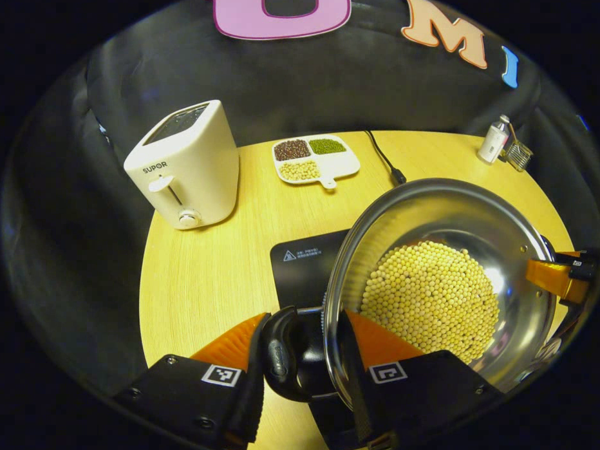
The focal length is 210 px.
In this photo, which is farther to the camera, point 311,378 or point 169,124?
point 169,124

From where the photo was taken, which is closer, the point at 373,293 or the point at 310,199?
the point at 373,293

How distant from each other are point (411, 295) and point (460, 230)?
0.105m

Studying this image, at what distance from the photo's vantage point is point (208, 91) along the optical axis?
310mm

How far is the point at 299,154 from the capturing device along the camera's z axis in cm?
39.5

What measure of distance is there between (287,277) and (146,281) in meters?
0.254

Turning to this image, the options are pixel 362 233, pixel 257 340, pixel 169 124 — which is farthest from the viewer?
pixel 169 124

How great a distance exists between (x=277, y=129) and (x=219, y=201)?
0.892ft

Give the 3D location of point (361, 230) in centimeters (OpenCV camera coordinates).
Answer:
(4.3, 0.5, 14.1)

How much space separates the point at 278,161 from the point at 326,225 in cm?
17.9

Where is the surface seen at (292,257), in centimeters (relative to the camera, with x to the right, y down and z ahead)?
(-0.8, 4.1, 22.6)

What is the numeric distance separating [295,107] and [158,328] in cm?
54.3

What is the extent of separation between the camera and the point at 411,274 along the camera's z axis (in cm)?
17.7

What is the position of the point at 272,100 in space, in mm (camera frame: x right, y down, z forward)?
(-60, -306, 364)

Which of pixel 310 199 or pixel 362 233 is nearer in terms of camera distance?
pixel 362 233

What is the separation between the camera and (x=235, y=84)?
31.0cm

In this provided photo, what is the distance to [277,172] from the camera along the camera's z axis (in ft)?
1.189

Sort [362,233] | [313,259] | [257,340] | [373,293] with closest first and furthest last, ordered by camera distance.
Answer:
[257,340] → [362,233] → [373,293] → [313,259]

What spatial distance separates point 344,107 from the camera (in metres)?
0.402

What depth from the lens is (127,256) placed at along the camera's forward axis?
1.412 feet

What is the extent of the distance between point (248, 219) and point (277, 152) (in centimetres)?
18.6

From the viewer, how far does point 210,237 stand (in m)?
0.306

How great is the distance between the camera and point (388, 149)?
0.422 metres
